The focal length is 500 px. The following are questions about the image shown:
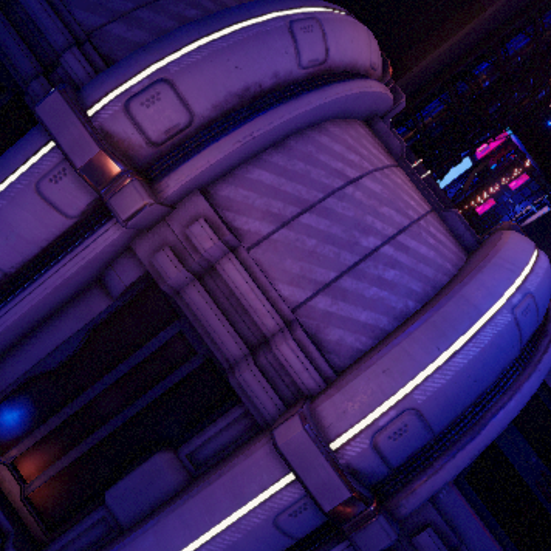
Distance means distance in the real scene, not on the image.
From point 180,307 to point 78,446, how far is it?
8.32ft

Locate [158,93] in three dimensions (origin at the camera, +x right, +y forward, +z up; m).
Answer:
(-1.32, 5.85, 2.11)

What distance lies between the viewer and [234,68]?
19.9 ft

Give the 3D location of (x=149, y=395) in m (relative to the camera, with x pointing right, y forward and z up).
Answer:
(-1.72, 7.12, -1.68)

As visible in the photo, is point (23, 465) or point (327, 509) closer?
point (327, 509)

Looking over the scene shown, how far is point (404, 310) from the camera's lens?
661 cm

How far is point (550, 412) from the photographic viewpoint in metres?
7.83

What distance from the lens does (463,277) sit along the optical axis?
21.0ft

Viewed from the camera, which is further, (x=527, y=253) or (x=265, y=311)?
(x=527, y=253)

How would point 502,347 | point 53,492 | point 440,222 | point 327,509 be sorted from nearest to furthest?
1. point 327,509
2. point 502,347
3. point 53,492
4. point 440,222

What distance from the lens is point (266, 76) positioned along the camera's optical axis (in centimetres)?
631

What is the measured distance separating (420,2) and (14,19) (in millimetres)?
10795

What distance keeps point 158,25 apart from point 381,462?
644 centimetres

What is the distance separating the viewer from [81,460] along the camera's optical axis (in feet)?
24.4

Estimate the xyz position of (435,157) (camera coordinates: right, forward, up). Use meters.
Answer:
(6.22, 18.51, 4.55)

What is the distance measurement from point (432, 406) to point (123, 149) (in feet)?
15.1

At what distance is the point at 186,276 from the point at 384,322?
2669 millimetres

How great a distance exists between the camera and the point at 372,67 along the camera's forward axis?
8183 millimetres

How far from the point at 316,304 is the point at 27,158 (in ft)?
12.8

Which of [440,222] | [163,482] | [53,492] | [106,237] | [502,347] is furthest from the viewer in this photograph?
[440,222]

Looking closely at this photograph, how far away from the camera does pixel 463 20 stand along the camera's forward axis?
13.1 metres

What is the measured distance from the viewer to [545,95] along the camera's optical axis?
25583 mm
